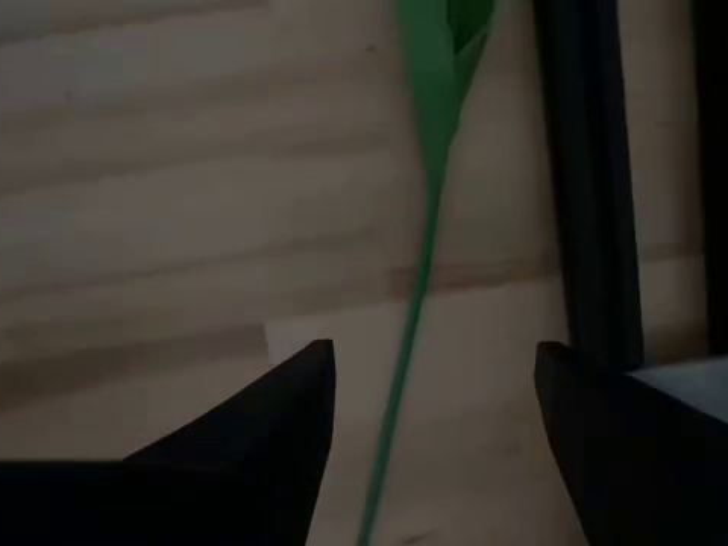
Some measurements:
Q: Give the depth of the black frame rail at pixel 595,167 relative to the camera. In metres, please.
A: 0.164
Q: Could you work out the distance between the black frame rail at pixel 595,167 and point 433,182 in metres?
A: 0.056
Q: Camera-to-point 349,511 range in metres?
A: 0.207
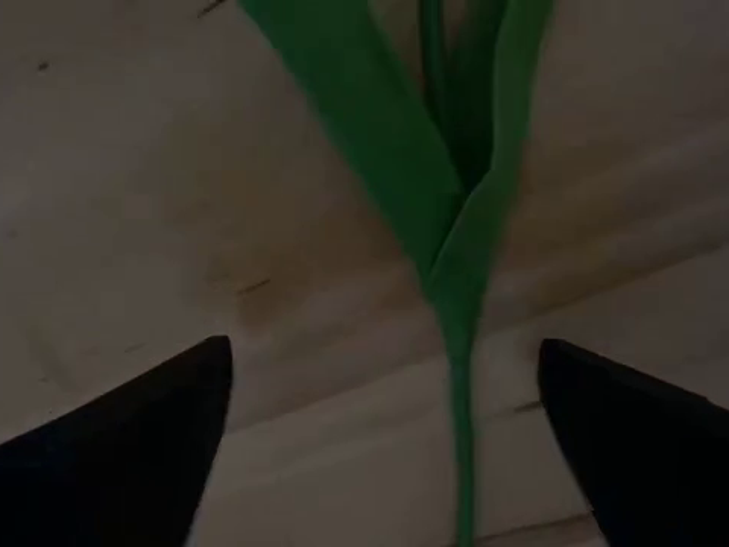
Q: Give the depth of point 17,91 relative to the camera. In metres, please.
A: 0.101
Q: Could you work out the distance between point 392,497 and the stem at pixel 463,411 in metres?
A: 0.034
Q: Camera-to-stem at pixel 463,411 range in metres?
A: 0.121
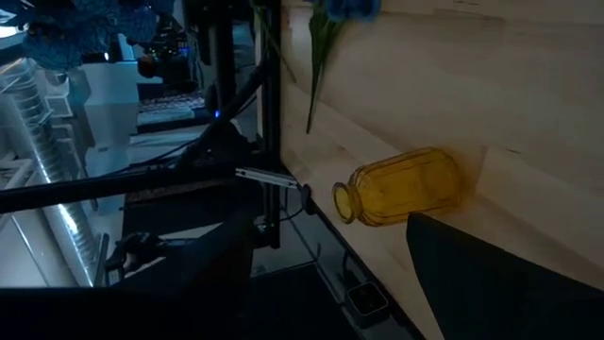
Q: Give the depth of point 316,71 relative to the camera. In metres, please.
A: 0.483
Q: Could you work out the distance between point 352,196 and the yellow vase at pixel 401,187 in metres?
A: 0.043
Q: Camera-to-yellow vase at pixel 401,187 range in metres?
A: 0.258
